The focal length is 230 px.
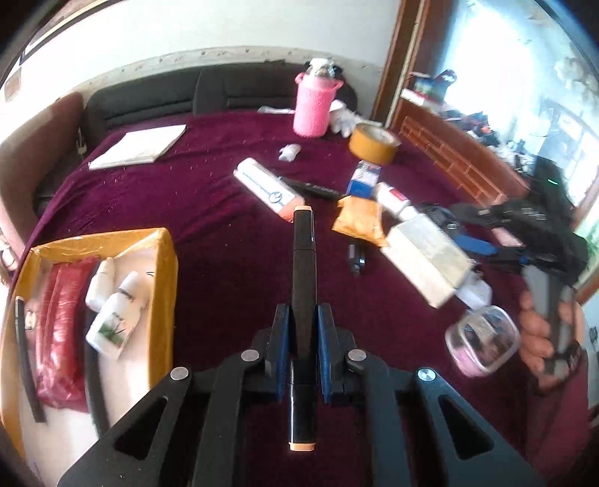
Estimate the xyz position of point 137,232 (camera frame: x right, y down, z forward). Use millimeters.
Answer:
(-160, -20, 183)

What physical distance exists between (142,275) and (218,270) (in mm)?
78

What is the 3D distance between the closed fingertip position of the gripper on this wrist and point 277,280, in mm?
98

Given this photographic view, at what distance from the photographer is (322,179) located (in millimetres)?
361

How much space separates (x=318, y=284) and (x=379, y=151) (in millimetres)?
341

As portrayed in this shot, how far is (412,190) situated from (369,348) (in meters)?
0.326

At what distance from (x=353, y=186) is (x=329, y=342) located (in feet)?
0.914

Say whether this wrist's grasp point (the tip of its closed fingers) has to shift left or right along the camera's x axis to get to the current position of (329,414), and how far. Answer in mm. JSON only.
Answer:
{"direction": "right", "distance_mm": 23}

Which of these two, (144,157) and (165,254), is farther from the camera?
(144,157)

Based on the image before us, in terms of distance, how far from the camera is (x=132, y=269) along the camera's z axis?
7.25 inches

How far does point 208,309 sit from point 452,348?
25.1cm

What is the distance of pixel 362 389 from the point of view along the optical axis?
6.1cm

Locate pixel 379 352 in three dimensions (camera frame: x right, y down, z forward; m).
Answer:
(0.073, 0.092, 0.190)

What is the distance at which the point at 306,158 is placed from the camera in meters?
0.400

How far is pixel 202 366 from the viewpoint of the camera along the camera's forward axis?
0.521ft

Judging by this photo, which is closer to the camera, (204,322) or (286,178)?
(204,322)

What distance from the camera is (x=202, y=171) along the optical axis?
0.333 metres

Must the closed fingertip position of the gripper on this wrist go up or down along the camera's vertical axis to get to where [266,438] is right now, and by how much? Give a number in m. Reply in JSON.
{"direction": "down", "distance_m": 0.104}

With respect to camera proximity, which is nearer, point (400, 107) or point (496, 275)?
point (496, 275)

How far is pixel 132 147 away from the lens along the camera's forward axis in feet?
1.187

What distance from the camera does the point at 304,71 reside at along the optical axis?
3.693 feet

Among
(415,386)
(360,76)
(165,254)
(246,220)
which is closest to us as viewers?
(415,386)

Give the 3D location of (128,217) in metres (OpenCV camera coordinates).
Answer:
(-0.236, -0.050, 0.248)

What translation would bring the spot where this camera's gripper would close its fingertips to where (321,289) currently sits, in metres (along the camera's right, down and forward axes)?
(0.021, 0.001, 0.096)

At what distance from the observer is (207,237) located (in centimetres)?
24.7

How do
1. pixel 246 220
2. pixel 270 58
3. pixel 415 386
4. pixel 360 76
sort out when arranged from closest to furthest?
pixel 415 386
pixel 246 220
pixel 270 58
pixel 360 76

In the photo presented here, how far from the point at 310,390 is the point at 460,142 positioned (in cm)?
116.2
